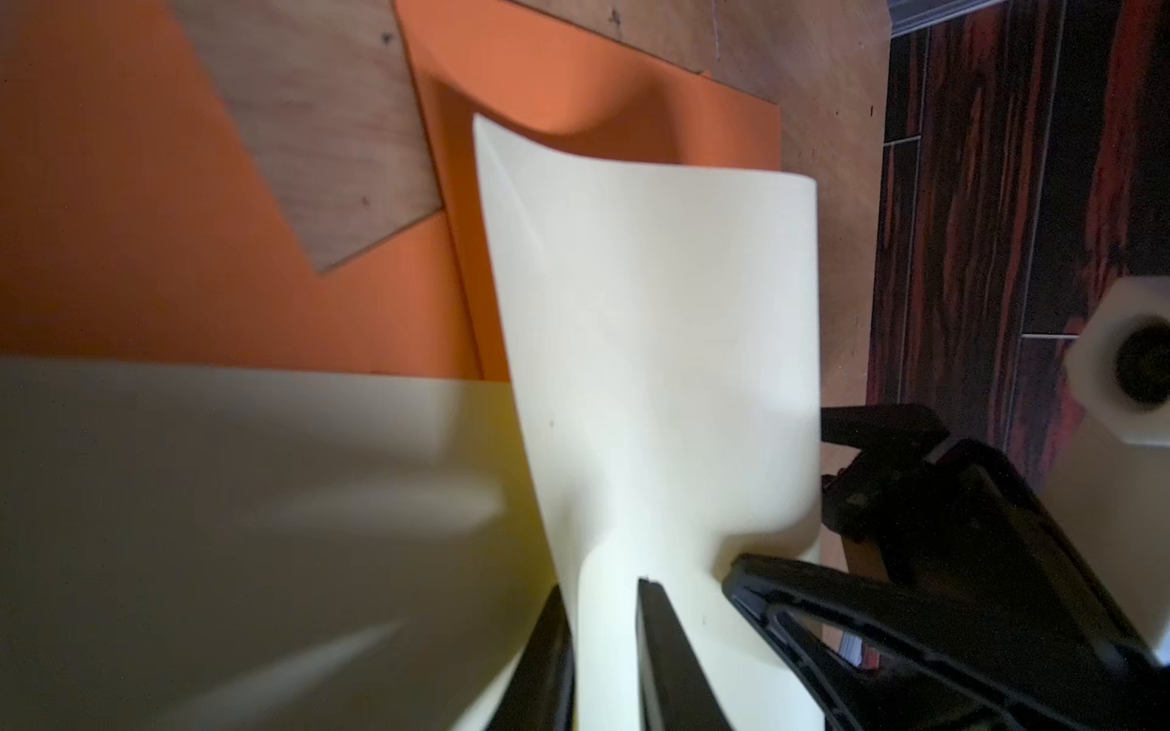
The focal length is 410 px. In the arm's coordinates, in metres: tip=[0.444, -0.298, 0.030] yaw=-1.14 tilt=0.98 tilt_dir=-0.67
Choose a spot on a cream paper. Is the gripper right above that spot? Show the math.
Cream paper: pixel (652, 348)
Going straight down, the gripper lands at: (599, 601)
Gap right in the picture ~ 0.016 m
Gap up in the picture ~ 0.054 m
Picture right, in the arm's axes = (cos(yaw), sin(yaw)) = (cos(-1.14), sin(-1.14)) = (0.418, -0.909)
Picture up, in the arm's axes = (-sin(yaw), cos(yaw)) = (0.909, 0.418)
Move = gap right * picture right + gap up * picture up = 0.016 * (0.418, -0.909) + 0.054 * (0.909, 0.418) = (0.056, 0.008) m
New position = tip + move = (0.444, -0.298) + (0.056, 0.008) = (0.500, -0.290) m
Distance to move = sqrt(0.056**2 + 0.008**2) = 0.057 m
Lined up (within 0.02 m)? 0.057 >= 0.02, so no
